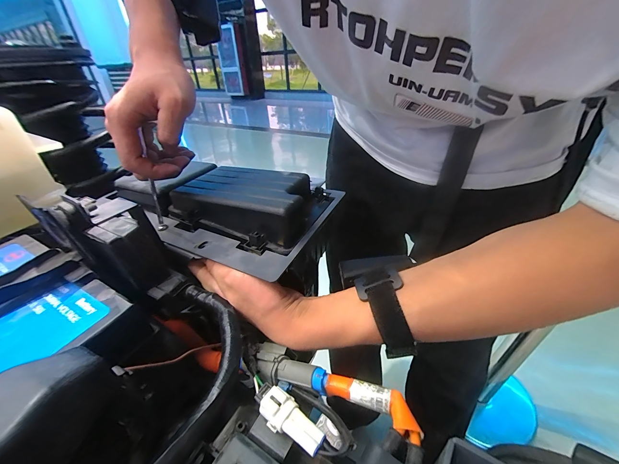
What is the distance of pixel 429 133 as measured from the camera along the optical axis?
1.141ft

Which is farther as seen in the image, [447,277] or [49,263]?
[49,263]

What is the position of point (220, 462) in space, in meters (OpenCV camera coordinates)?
(-0.050, 0.129, 0.149)

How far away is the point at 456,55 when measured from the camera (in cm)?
18.7

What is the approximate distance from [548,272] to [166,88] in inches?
12.57

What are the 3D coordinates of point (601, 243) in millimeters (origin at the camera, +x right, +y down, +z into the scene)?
(164, 6, 149)

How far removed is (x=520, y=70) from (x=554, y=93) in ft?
0.079

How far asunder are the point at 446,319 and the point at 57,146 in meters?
0.416

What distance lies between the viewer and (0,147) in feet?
0.833

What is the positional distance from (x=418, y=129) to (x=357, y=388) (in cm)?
31.8

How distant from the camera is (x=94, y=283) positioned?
20.6cm

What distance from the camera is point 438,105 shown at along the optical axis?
22.5 cm

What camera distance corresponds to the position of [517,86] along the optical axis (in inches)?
6.30

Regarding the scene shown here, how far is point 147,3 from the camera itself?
0.258 meters

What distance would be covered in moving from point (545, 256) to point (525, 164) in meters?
0.254

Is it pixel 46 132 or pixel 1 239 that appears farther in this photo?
pixel 46 132

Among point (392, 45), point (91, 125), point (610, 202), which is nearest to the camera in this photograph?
point (610, 202)

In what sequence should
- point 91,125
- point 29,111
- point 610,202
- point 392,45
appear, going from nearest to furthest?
point 610,202 → point 392,45 → point 29,111 → point 91,125

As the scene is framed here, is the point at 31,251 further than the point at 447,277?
Yes

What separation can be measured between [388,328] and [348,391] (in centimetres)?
4.9

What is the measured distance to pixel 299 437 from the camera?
0.154m

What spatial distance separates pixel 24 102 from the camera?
1.097 feet

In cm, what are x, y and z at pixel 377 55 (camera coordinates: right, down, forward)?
(5.4, -14.0, 21.2)
